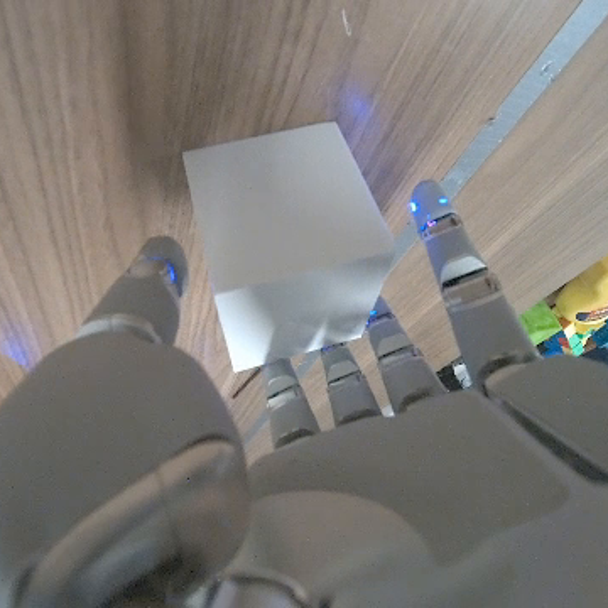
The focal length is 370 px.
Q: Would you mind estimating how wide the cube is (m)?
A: Roughly 0.065 m
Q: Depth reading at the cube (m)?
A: Roughly 0.134 m
